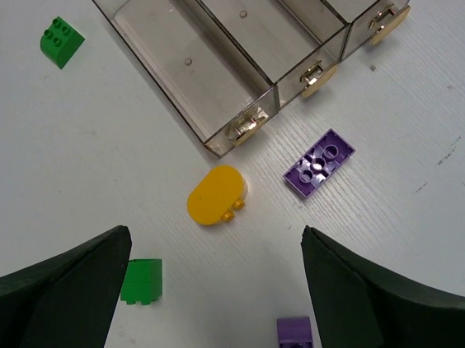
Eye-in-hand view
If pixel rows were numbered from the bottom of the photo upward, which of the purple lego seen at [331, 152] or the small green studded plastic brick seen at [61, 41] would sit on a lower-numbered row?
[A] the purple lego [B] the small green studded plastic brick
A
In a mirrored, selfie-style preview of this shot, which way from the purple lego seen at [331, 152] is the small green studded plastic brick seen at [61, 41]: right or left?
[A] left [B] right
B
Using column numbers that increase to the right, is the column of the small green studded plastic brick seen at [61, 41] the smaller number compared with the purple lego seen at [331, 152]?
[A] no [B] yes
B
